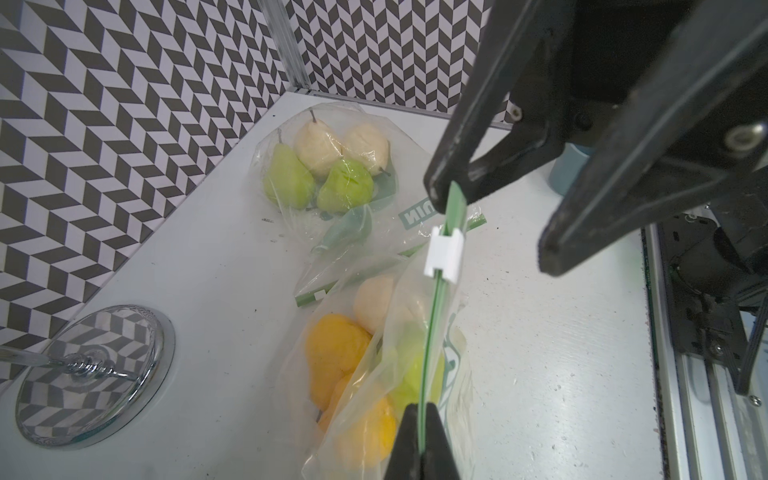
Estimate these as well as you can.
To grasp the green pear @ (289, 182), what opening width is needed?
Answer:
69 millimeters or so.
